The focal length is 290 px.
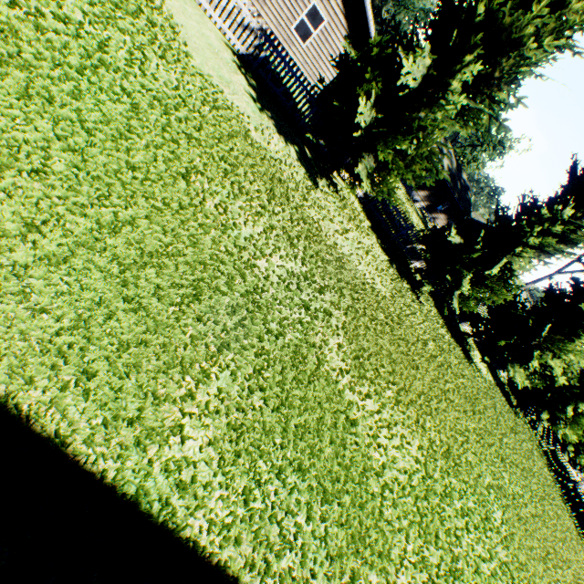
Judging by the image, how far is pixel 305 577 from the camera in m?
3.32

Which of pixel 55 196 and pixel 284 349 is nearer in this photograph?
pixel 55 196

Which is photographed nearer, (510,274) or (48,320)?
(48,320)

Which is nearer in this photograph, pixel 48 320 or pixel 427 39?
pixel 48 320

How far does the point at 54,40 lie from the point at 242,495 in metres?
6.38

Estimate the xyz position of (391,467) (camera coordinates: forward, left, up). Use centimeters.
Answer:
(565, -193, -340)

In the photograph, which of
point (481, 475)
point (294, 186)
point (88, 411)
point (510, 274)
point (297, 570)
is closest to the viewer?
point (88, 411)

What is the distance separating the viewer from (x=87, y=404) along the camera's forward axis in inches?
100

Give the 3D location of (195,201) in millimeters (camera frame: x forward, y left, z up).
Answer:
(4867, 1605, 1513)

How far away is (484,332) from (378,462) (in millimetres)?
14703

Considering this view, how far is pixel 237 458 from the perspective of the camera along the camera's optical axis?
3330 millimetres

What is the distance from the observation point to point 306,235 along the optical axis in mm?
7461

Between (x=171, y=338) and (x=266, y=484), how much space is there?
2.08m

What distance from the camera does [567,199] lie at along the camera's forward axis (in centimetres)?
1115

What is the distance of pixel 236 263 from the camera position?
4.91m

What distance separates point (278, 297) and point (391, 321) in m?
5.63

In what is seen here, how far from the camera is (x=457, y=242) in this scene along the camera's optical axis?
12414 millimetres

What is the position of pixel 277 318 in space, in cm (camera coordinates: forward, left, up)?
(504, 24, -46)

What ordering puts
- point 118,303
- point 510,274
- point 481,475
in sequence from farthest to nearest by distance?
1. point 510,274
2. point 481,475
3. point 118,303

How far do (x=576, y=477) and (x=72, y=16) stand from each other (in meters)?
46.4

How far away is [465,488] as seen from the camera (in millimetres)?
8141

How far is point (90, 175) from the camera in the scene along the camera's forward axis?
353 centimetres

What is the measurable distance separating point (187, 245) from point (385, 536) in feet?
18.1
